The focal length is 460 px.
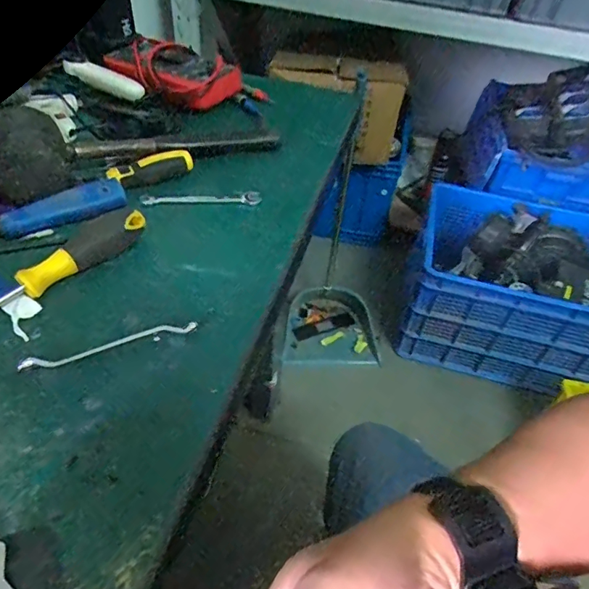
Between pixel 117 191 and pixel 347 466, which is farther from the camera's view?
pixel 347 466

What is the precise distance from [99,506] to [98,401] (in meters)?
0.07

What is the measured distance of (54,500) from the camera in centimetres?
26.0

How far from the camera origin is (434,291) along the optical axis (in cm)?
118.7

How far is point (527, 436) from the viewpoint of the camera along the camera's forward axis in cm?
28.6

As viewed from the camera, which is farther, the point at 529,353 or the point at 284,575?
the point at 529,353

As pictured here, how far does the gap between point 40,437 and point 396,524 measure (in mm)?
219

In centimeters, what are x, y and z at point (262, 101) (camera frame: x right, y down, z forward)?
(-4.4, -26.7, 63.2)

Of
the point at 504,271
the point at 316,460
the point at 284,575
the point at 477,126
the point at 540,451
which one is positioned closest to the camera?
the point at 284,575

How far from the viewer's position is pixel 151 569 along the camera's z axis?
9.52 inches

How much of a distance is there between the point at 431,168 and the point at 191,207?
149.2cm

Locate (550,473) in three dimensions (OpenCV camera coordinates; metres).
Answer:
(0.146, 0.102, 0.262)

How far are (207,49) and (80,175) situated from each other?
126.8 cm

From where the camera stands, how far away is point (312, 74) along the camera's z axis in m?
1.39

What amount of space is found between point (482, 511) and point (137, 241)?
1.113 ft

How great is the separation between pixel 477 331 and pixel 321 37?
3.188 ft

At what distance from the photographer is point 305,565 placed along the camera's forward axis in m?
0.22

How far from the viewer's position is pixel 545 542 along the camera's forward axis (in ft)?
0.81

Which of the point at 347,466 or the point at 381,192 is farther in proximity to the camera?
the point at 381,192

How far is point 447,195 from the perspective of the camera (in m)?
1.35

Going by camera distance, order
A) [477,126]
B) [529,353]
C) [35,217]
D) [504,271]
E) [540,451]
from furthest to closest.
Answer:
1. [477,126]
2. [504,271]
3. [529,353]
4. [35,217]
5. [540,451]

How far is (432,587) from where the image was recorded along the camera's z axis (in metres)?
0.23

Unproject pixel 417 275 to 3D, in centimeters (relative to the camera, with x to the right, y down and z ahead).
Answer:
(32.1, -5.0, 119.6)
